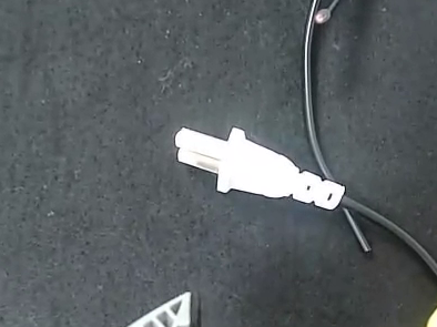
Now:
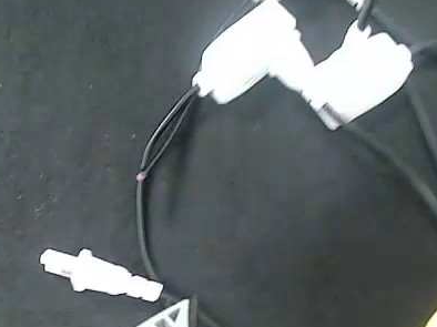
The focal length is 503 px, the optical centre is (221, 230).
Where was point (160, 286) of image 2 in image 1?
[340, 188]
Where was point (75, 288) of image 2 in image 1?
[219, 188]
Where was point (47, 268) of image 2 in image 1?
[181, 158]
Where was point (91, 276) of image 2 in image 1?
[241, 171]
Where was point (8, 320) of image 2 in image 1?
[128, 228]
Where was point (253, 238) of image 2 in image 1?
out of view
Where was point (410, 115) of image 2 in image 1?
out of view
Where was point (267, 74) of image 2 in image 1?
out of view
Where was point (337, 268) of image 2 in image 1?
out of view
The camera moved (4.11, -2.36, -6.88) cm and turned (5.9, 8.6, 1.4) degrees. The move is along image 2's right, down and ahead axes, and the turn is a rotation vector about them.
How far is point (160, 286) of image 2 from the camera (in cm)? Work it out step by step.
In image 1: (340, 188)
Lens distortion: small
With the camera's turn undone = (340, 188) rotated by (-5.9, -8.6, -1.4) degrees = (262, 238)
Disparity in x = 262 - 160 = 102 px
Pixels from centre = 262 - 221 = 41 px
Depth = (focal length × move right - pixels from centre × move ahead) / disparity = (503 × 4.11 - 41 × (-6.88)) / 102 = (2067.33 - (-282.08)) / 102 = 2349.41 / 102 = 23.0 cm
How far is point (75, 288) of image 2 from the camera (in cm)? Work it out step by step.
In image 1: (219, 188)
Lens distortion: small
With the camera's turn undone = (219, 188) rotated by (-5.9, -8.6, -1.4) degrees = (143, 241)
Disparity in x = 143 - 75 = 68 px
Pixels from centre = 143 - 221 = -78 px
Depth = (focal length × move right - pixels from centre × move ahead) / disparity = (503 × 4.11 - (-78) × (-6.88)) / 68 = (2067.33 - 536.64) / 68 = 1530.69 / 68 = 22.5 cm
